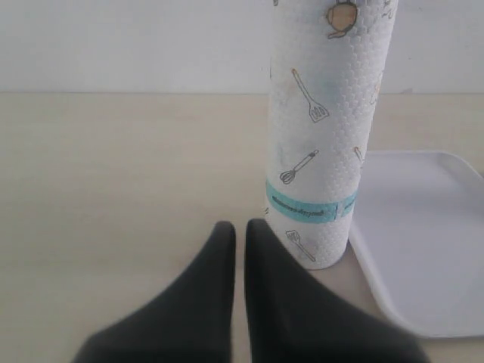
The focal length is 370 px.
How far in front of the end effector tip, along its axis, is the paper towel roll at (326, 136) (inches)? Leave out the unit.
Answer:
6.0
Estimate how far the paper towel roll at (326, 136) sits to the left or right of the gripper tips. [inches]
Answer:
right 2.3
